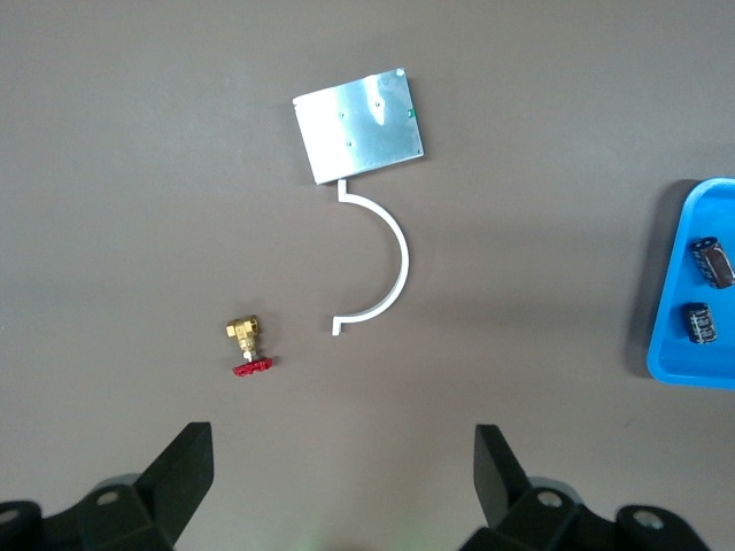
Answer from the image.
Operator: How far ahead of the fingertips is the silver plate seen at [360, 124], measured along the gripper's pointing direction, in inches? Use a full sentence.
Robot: Moving straight along its axis, the tool tip reaches the level of the silver plate seen at [360, 124] after 14.3 in.
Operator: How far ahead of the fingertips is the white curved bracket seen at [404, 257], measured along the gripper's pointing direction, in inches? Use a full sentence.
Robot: Moving straight along its axis, the tool tip reaches the level of the white curved bracket seen at [404, 257] after 15.6 in.
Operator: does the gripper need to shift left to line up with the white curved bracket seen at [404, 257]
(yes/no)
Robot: No.
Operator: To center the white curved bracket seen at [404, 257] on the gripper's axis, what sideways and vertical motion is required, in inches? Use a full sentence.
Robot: The sideways and vertical offset from the gripper's axis to the white curved bracket seen at [404, 257] is 2.0 in to the right and 2.2 in up.
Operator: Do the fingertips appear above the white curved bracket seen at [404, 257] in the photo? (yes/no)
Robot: No.
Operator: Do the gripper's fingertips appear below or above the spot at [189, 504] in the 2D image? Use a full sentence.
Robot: In the 2D image, the gripper's fingertips are above the spot at [189, 504].
